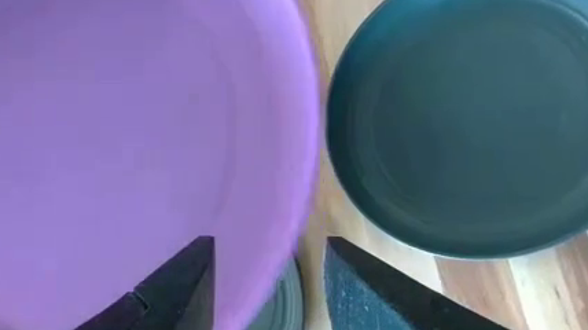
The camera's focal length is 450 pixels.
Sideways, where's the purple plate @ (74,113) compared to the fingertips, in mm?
77 mm left

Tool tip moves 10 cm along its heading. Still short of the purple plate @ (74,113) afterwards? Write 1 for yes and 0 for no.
0

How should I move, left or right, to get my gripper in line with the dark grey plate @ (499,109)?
Right

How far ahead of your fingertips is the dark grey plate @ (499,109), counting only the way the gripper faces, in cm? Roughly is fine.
19 cm

